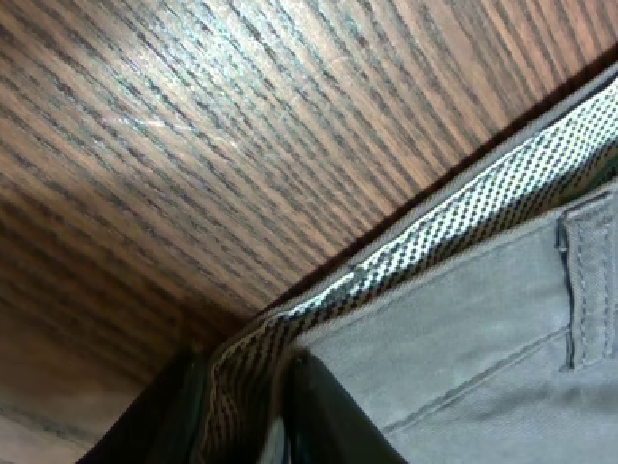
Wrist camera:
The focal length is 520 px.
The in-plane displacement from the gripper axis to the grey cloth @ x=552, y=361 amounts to 7.8 cm right and 2.3 cm down.
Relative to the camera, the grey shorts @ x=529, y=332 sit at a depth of 12.3 cm.
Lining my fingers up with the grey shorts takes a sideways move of 6.8 cm right.
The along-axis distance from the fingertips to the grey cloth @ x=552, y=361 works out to 2.8 cm.
